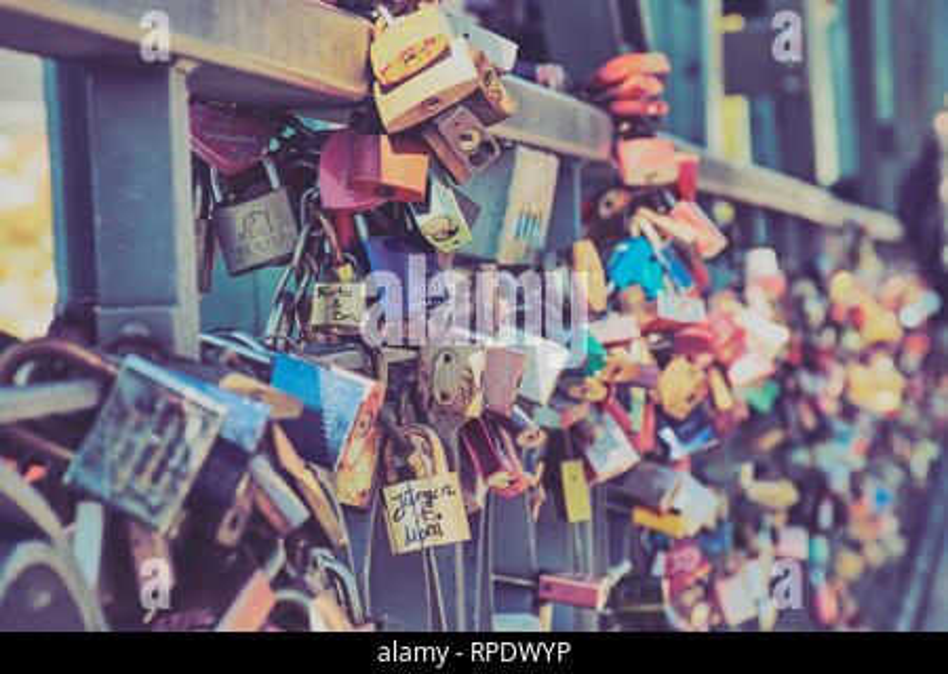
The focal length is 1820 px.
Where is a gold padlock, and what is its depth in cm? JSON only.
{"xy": [428, 89], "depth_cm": 91.9}
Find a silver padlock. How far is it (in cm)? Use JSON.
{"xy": [255, 226], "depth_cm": 95.2}
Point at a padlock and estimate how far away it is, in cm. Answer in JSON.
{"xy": [146, 443], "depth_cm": 74.3}
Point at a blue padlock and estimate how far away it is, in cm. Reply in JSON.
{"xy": [327, 409], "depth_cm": 85.0}
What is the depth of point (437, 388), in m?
0.974
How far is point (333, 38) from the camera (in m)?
0.896
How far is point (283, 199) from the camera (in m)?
0.952
